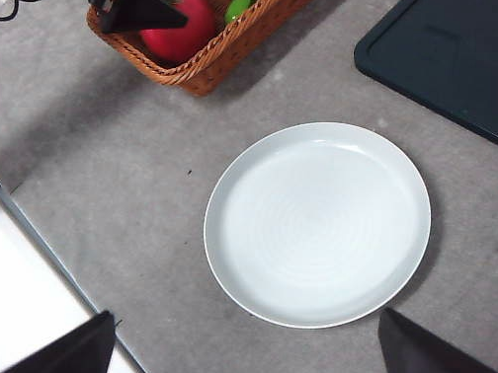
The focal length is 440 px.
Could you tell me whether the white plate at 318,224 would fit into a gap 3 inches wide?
no
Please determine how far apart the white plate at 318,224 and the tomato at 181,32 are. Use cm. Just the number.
24.2
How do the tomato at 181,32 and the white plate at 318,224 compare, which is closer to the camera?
white plate
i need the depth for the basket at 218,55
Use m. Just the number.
0.425
